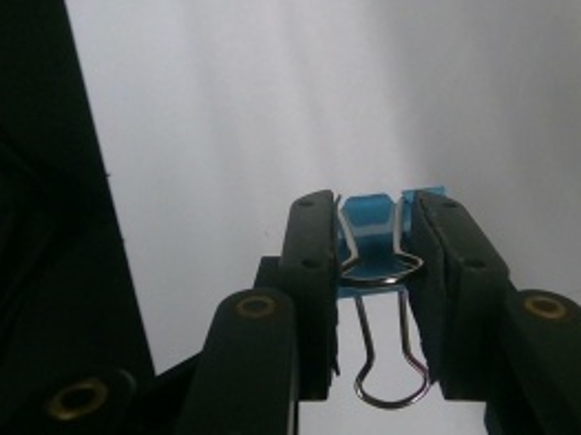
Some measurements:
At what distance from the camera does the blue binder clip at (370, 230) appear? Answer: 0.116 m
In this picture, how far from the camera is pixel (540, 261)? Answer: 0.228 m
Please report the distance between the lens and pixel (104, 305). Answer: 0.365 m
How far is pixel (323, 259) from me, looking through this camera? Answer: 0.082 m
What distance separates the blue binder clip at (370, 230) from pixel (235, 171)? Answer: 0.153 m
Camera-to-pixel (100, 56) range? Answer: 0.275 m
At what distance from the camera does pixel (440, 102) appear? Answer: 0.241 m
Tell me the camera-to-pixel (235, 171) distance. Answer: 0.259 m
